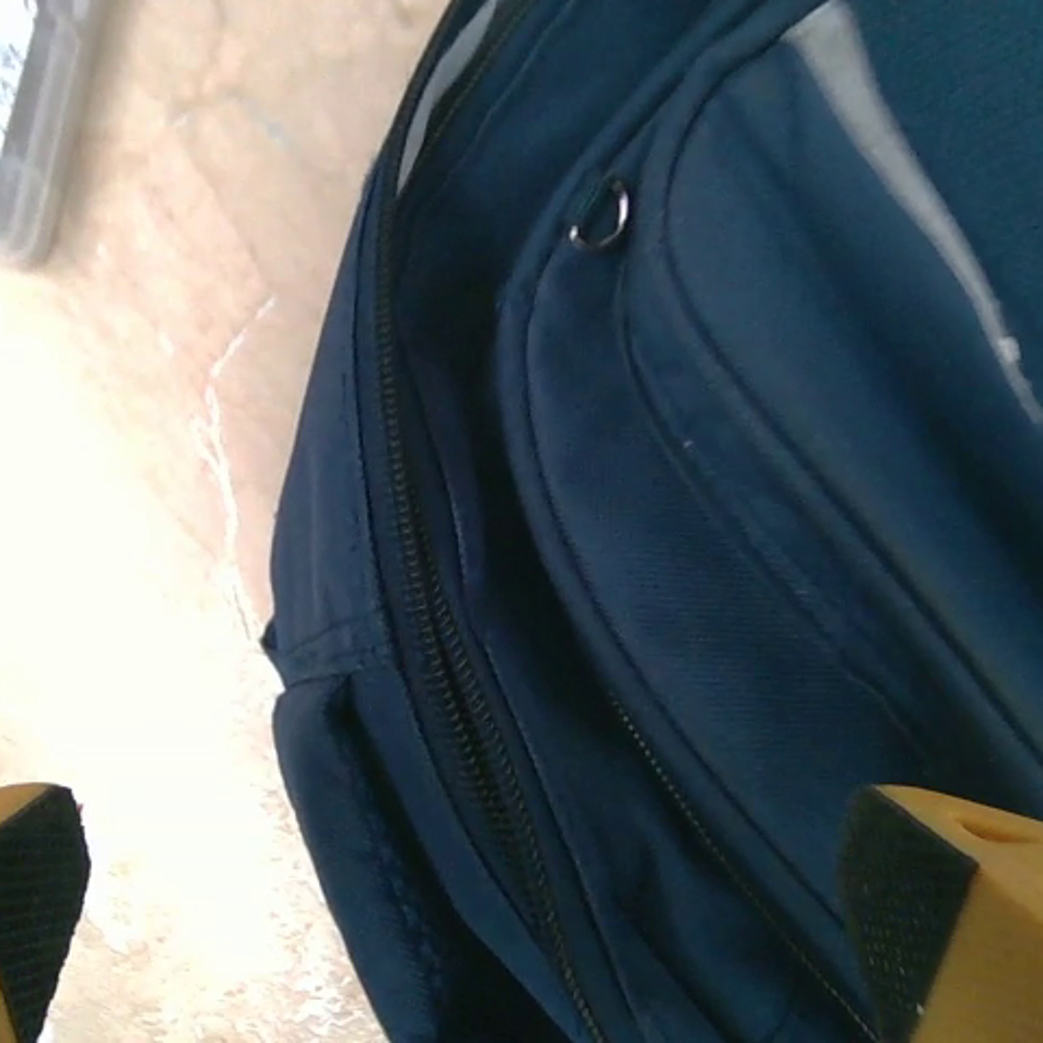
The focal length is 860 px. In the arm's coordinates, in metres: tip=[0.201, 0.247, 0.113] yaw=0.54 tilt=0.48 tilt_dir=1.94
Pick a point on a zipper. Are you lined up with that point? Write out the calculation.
Zipper: at (489, 781)
Spot straight below the gripper: (442, 747)
Error right in the image ≈ 0.007 m
Error up in the image ≈ -0.005 m
Image right, in the arm's axes = (cos(yaw), sin(yaw)) = (cos(0.54), sin(0.54)) = (0.858, 0.514)
Image up, in the arm's axes = (-sin(yaw), cos(yaw)) = (-0.514, 0.858)
Move = error right * image right + error up * image up = 0.007 * (0.858, 0.514) + (-0.005) * (-0.514, 0.858) = (0.009, -0.001) m
Target = tip + move = (0.201, 0.247) + (0.009, -0.001) = (0.210, 0.246) m
Length of the move = sqrt(0.009^2 + (-0.001)^2) = 0.009 m
Lined up (within 0.02 m)? 0.009 < 0.02, so yes
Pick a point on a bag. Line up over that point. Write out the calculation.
Bag: at (715, 505)
Spot straight below the gripper: (442, 747)
Error right in the image ≈ 0.046 m
Error up in the image ≈ 0.036 m
Image right, in the arm's axes = (cos(yaw), sin(yaw)) = (cos(0.54), sin(0.54)) = (0.858, 0.514)
Image up, in the arm's axes = (-sin(yaw), cos(yaw)) = (-0.514, 0.858)
Move = error right * image right + error up * image up = 0.046 * (0.858, 0.514) + 0.036 * (-0.514, 0.858) = (0.021, 0.055) m
Target = tip + move = (0.201, 0.247) + (0.021, 0.055) = (0.222, 0.302) m
Length of the move = sqrt(0.021^2 + 0.055^2) = 0.059 m
Already lined up (within 0.02 m)? 0.059 >= 0.02, so no
